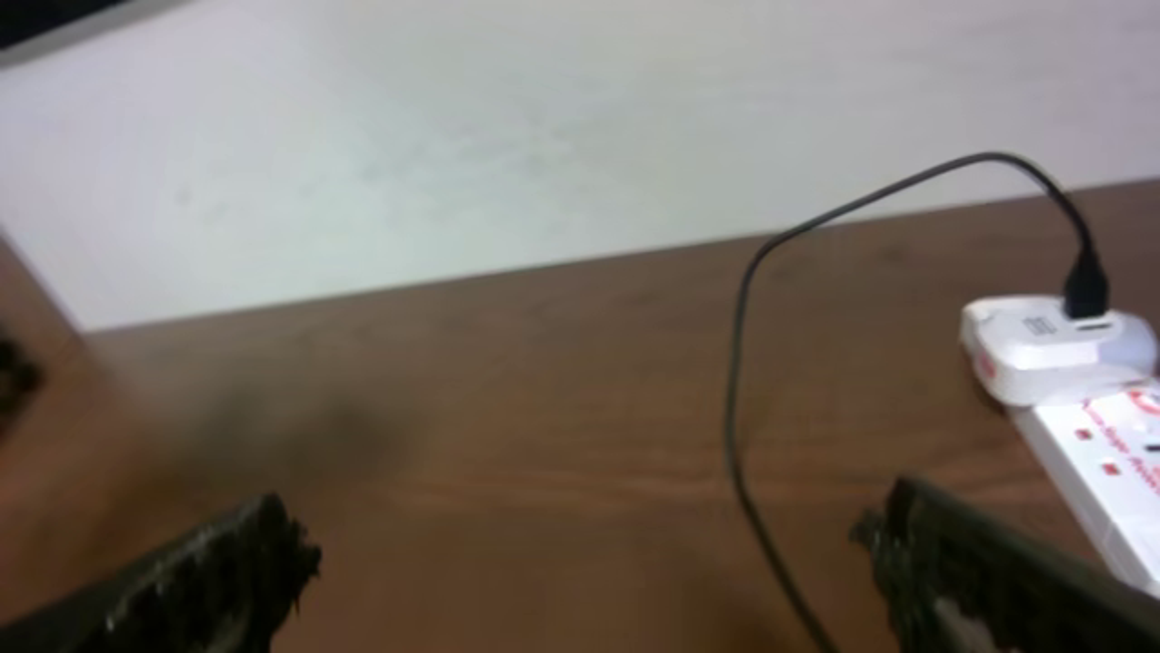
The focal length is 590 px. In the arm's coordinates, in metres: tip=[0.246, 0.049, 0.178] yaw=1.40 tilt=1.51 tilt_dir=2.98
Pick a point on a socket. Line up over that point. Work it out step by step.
Socket: at (1070, 363)
Going straight down, the gripper lands: below the picture
Error right in the picture ≈ 0.216 m
Error up in the picture ≈ 0.179 m
Picture right, in the arm's axes = (cos(yaw), sin(yaw)) = (cos(1.40), sin(1.40)) = (0.170, 0.985)
Picture up, in the arm's axes = (-sin(yaw), cos(yaw)) = (-0.985, 0.170)
Move = error right × picture right + error up × picture up = 0.216 × (0.170, 0.985) + 0.179 × (-0.985, 0.170) = (-0.140, 0.243) m
Target = tip + move = (0.246, 0.049) + (-0.140, 0.243) = (0.106, 0.292) m
Distance to move = √((-0.140)² + 0.243²) = 0.280 m
Lined up already (within 0.02 m)? 0.280 ≥ 0.02, so no
